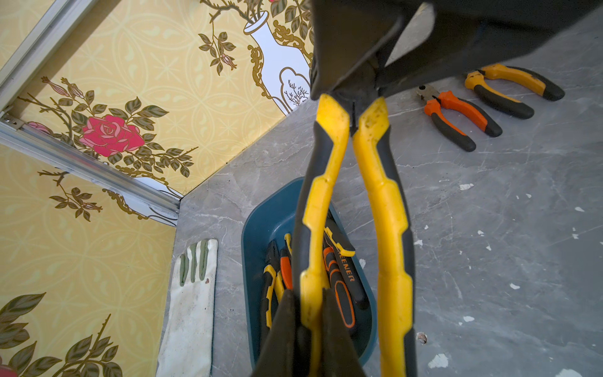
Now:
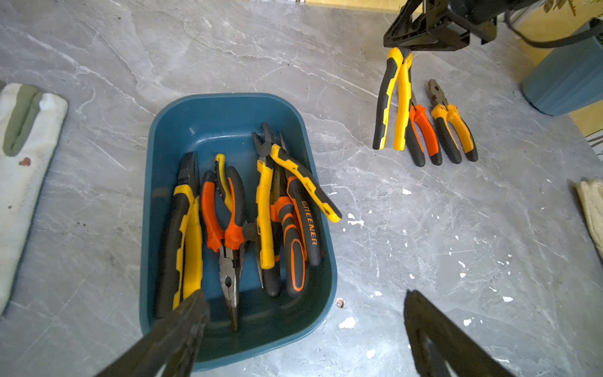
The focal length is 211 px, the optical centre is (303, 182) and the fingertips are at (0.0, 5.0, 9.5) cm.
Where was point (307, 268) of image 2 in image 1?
[354, 303]
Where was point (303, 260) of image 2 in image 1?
[349, 298]
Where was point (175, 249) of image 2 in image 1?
[264, 312]
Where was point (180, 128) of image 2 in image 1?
[259, 228]
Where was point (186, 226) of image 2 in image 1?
[272, 293]
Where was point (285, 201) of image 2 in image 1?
[327, 251]
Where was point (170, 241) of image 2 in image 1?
[262, 307]
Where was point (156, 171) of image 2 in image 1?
[250, 262]
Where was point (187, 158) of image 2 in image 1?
[269, 245]
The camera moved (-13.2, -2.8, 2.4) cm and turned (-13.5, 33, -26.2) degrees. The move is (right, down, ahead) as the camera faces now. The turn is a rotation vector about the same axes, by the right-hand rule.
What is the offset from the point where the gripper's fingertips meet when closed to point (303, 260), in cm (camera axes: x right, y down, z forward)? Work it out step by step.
In image 1: (349, 298)
Lens distortion: small
Without the rotation = (349, 298) rotated by (13.5, -33, 26.2) degrees = (181, 229)
Parallax in x = 181 - 303 = -122 px
Pixels from centre = 181 - 303 = -122 px
Depth = (focal length * move right - pixels from centre * move ahead) / parallax = (211 * (-13.2) - (-122) * 2.4) / (-122) = (-2785.2 - (-292.8)) / (-122) = -2492.4 / (-122) = 20.4 cm
Right of the camera: about 0.0 cm
Down from the camera: about 7.2 cm
Offset = (right, down, depth) - fingertips = (0.0, 7.2, 20.4) - (0.0, 5.0, 9.5) = (0.0, 2.2, 10.9) cm
Between the fingers? no
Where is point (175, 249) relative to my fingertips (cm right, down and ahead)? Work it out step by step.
In image 1: (264, 312)
Lens distortion: small
Without the rotation = (264, 312) rotated by (13.5, -33, 26.2) degrees = (54, 220)
Parallax in x = 54 - 175 = -121 px
Pixels from centre = 54 - 303 = -249 px
Depth = (focal length * move right - pixels from centre * move ahead) / parallax = (211 * (-13.2) - (-249) * 2.4) / (-121) = (-2785.2 - (-597.6)) / (-121) = -2187.6 / (-121) = 18.1 cm
Right of the camera: about -11.0 cm
Down from the camera: about 5.4 cm
Offset = (right, down, depth) - fingertips = (-11.0, 5.4, 18.1) - (0.0, 5.0, 9.5) = (-11.0, 0.4, 8.6) cm
Between the fingers? no
